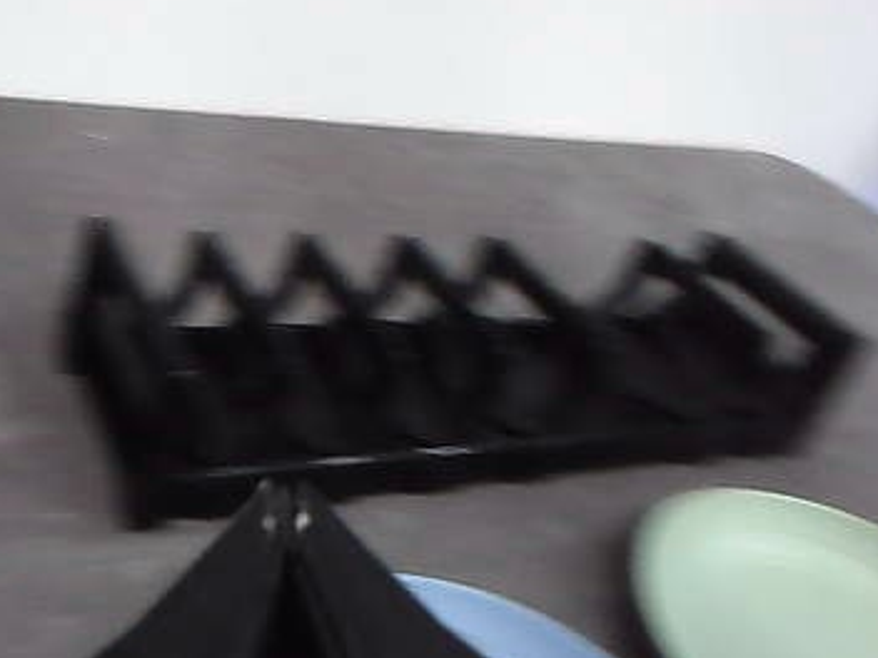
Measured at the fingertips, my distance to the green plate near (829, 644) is 450 mm.
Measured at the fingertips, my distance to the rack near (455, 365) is 420 mm.
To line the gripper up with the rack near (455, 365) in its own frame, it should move 81 mm to the right and 150 mm down.
